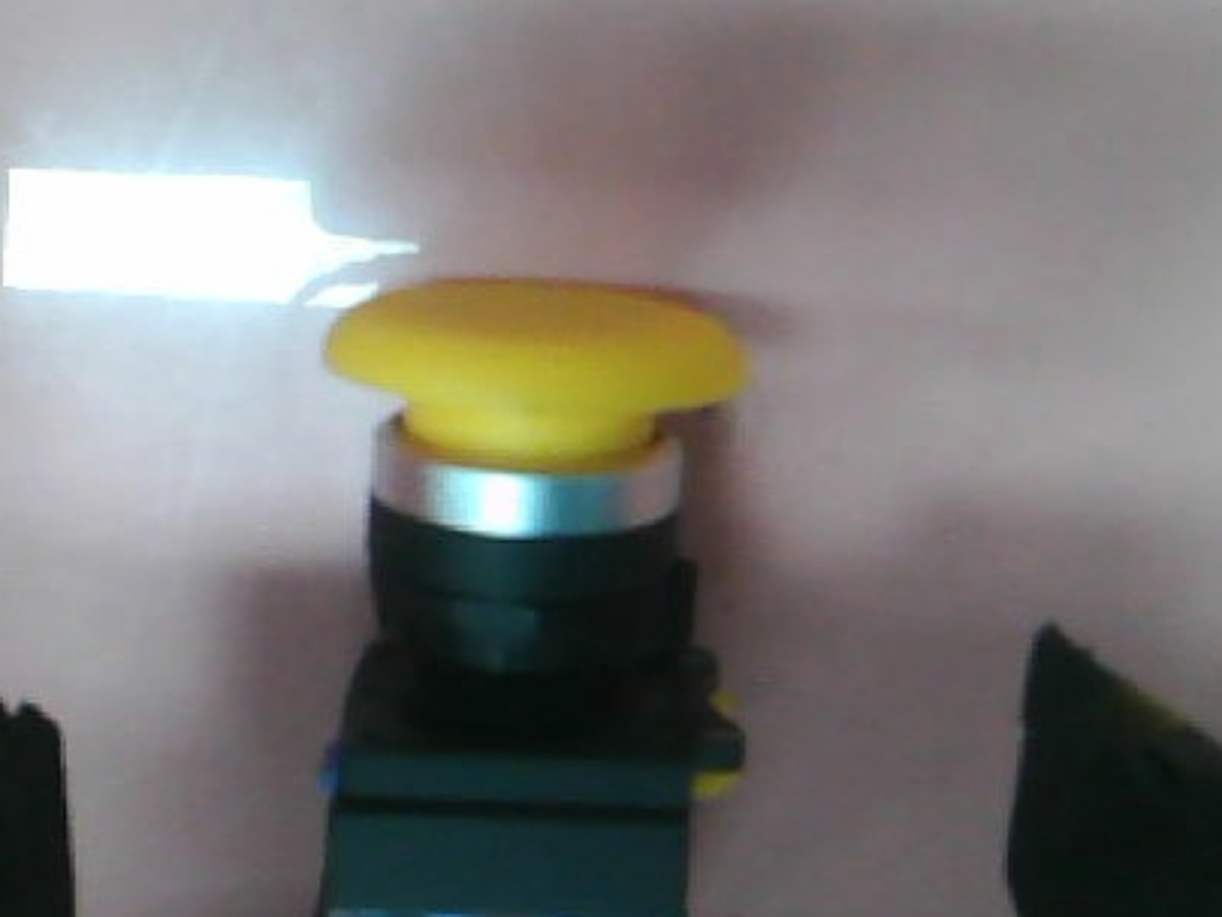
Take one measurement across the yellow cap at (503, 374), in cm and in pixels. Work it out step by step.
True size ≈ 3.6 cm
Opposite edges: (335, 368), (742, 383)
Size in the image = √((742 - 335)² + (383 - 368)²) = 407 px
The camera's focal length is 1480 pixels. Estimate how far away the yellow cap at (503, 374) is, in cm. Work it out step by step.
Distance = focal length · true size / size in the image = 1480 · 3.6 / 407 = 13.1 cm
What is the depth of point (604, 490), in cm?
12.9
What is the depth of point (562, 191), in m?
0.156
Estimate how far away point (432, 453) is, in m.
0.129
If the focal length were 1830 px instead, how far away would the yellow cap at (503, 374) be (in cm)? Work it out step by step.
Distance = focal length · true size / size in the image = 1830 · 3.6 / 407 = 16.2 cm
